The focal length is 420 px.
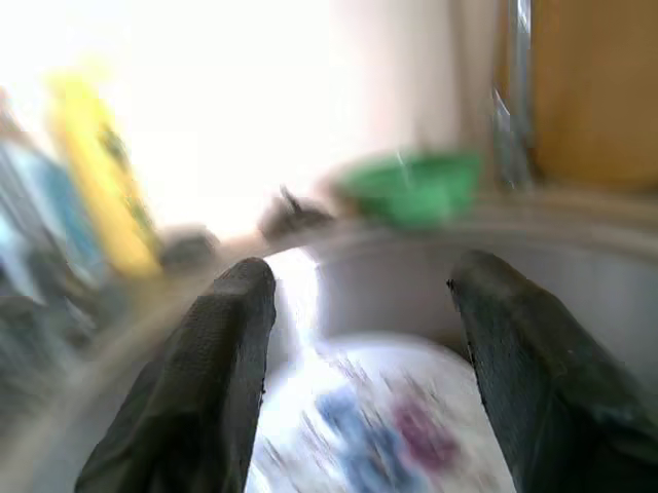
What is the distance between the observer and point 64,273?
320 millimetres

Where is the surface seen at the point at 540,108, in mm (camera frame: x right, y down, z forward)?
(221, -139, 433)

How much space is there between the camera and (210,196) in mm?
440

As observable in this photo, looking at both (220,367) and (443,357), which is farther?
(443,357)

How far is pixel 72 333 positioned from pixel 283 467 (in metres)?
0.197

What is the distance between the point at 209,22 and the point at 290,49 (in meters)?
0.082

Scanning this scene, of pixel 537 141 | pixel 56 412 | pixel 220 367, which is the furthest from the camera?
pixel 537 141

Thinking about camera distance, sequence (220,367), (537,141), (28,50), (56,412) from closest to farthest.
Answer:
(220,367)
(56,412)
(28,50)
(537,141)

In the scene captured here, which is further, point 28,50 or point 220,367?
point 28,50

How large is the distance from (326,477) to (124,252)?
0.263m

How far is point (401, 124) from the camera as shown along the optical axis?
0.479 meters

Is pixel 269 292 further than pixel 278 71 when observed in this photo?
No

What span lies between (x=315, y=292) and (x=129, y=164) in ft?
0.687

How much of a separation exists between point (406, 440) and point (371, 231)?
18.6 cm

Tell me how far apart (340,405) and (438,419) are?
0.281ft

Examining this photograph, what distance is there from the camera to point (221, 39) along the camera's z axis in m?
0.406

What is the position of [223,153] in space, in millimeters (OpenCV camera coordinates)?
(-109, -91, 432)

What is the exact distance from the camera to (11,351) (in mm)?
317

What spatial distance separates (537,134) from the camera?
442 millimetres

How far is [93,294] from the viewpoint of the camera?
327mm

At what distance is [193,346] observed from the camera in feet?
0.207

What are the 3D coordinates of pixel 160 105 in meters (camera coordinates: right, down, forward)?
(-0.163, -0.132, 0.404)

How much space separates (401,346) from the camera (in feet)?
1.290
